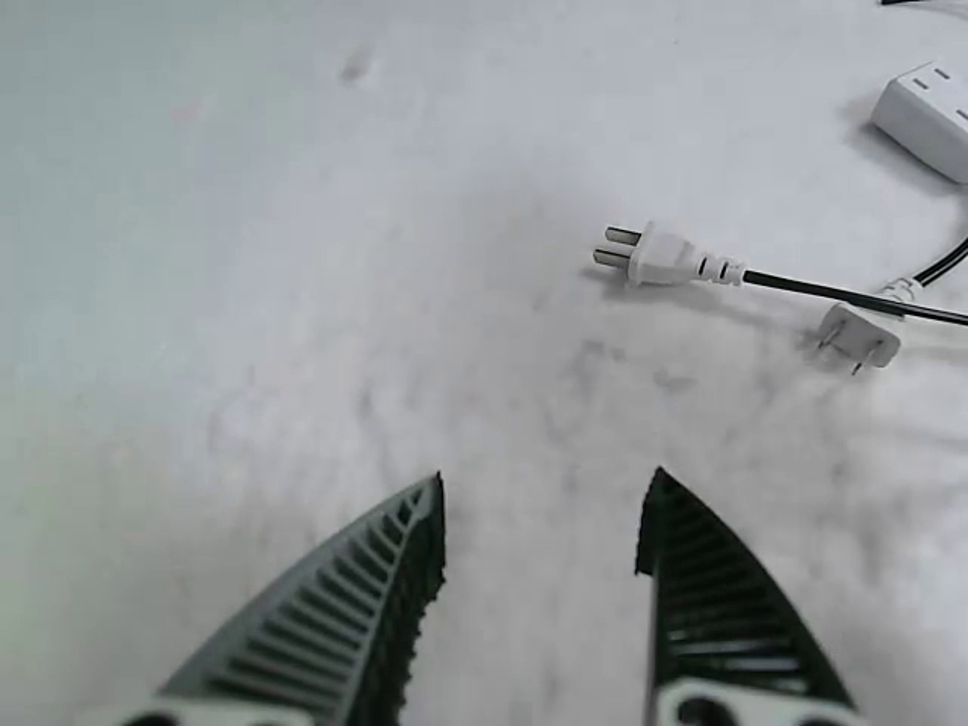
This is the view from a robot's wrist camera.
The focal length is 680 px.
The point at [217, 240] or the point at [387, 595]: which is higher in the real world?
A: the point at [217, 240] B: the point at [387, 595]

B: the point at [387, 595]

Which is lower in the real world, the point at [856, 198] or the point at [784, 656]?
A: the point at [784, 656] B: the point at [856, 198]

B: the point at [856, 198]

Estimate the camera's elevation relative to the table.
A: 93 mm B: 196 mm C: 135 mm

B: 196 mm

